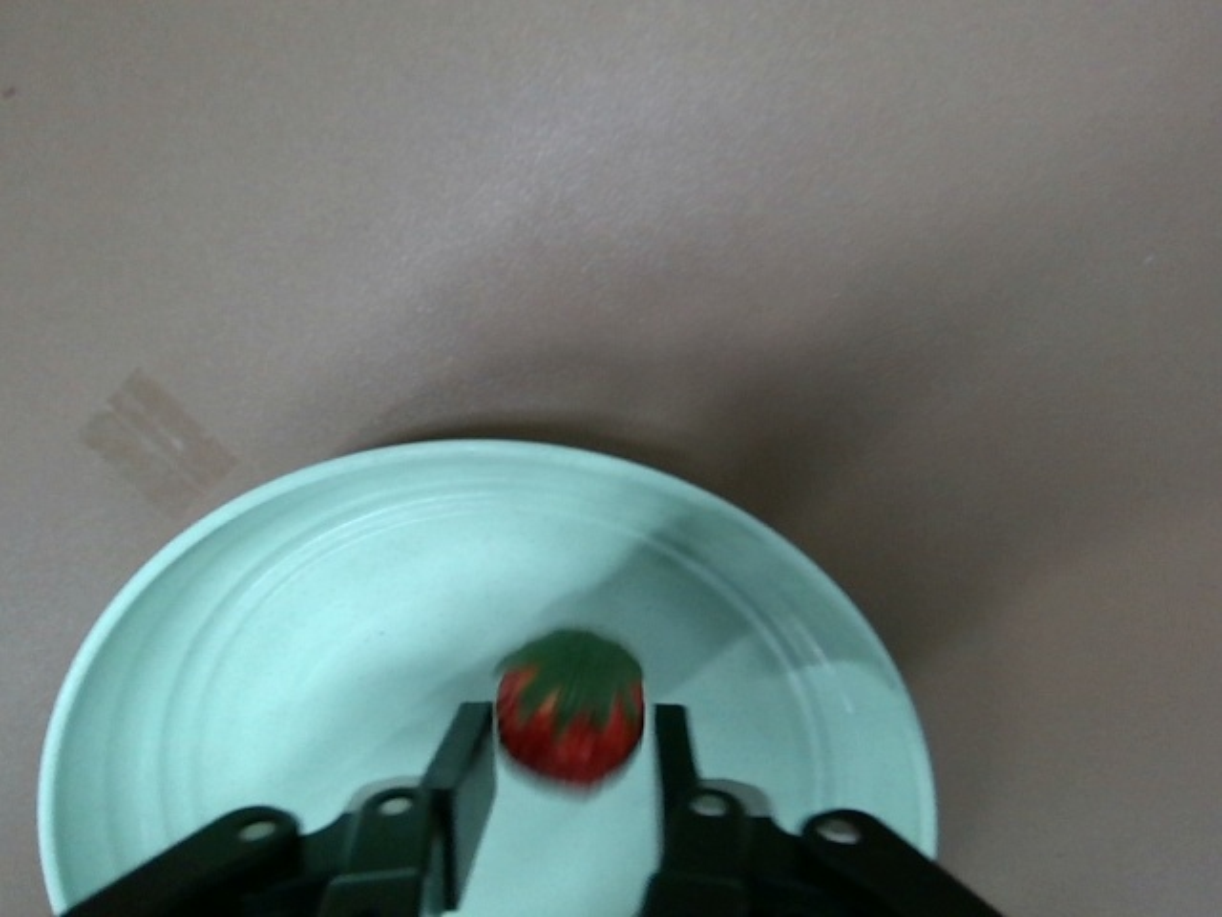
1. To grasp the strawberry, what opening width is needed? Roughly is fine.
3 cm
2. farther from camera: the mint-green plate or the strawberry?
the mint-green plate
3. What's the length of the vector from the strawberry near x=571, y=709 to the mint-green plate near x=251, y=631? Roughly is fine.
8 cm
